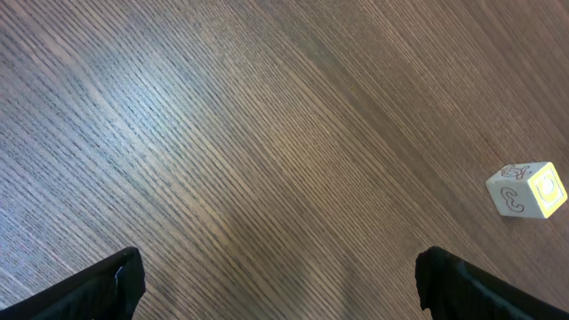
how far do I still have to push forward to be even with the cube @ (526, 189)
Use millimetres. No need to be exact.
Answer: approx. 97 mm
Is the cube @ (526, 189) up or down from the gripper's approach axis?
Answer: down
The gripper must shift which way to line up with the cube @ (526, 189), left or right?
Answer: right
